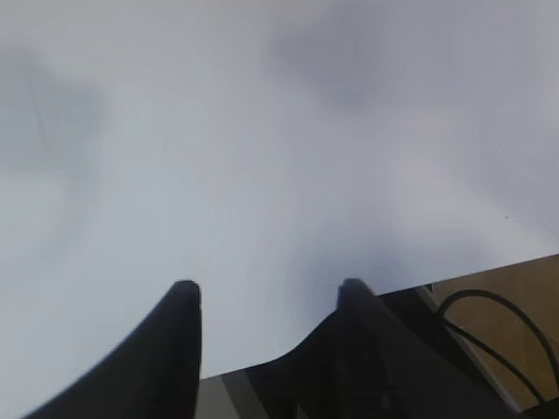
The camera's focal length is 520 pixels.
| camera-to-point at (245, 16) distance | 26.6 centimetres |
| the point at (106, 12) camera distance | 24.7 centimetres |
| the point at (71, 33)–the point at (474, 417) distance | 24.1 centimetres |
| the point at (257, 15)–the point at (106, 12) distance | 7.6 centimetres |
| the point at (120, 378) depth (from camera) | 7.9 centimetres |
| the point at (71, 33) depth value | 24.4 centimetres |
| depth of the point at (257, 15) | 26.8 centimetres |
